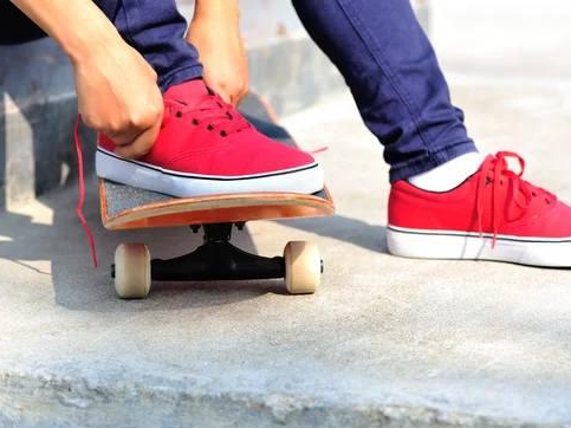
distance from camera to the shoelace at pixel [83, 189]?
143.5 centimetres
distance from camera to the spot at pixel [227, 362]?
118.2 centimetres
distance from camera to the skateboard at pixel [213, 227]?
135.7 centimetres
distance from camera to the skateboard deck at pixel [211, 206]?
124.9 centimetres
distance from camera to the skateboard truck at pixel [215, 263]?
133.9 centimetres
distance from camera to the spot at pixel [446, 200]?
145.6 centimetres
